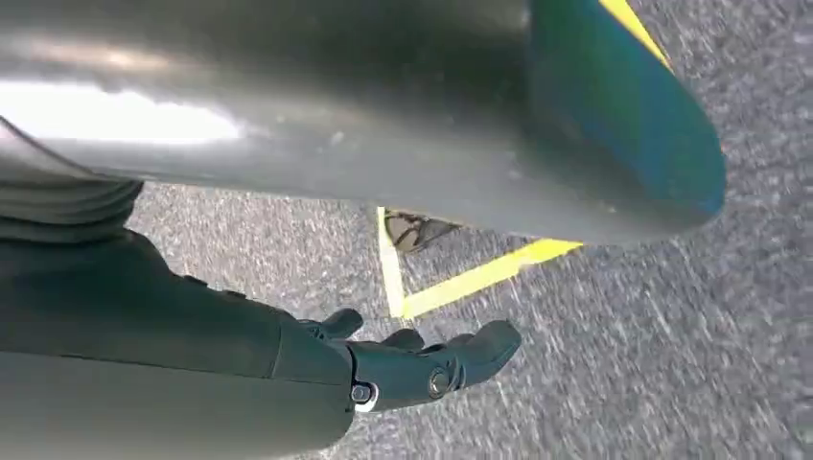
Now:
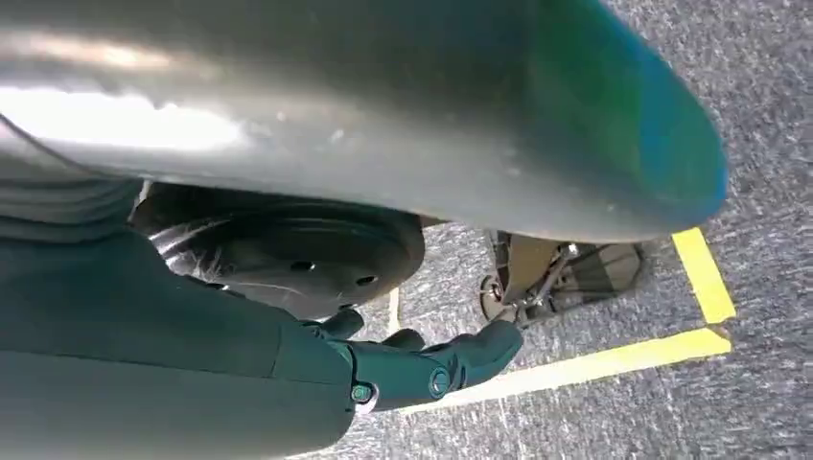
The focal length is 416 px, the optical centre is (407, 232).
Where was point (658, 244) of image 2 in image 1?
hidden
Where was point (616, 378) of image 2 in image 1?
[494, 283]
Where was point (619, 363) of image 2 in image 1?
[496, 271]
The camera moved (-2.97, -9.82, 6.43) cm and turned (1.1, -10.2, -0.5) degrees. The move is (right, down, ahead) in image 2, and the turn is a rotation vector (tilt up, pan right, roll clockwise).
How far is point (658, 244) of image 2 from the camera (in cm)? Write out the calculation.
Same point in image 1: hidden, so can't triangulate
Depth by eye ~ 54.7 cm
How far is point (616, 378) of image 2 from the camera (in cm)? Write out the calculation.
Same point in image 1: (494, 283)
Lens distortion: small
Corrected for the turn = (494, 283) rotated by (-1.1, 10.2, 0.5) degrees = (575, 295)
Shift in y = 295 - 378 = -83 px
Pixels from centre = 295 - 232 = 63 px
Depth = (focal length * move down - pixels from centre * move ahead) / shift = (416 * (-9.82) - 63 * 6.43) / (-83) = (-4085.12 - 405.09) / (-83) = -4490.21 / (-83) = 54.1 cm
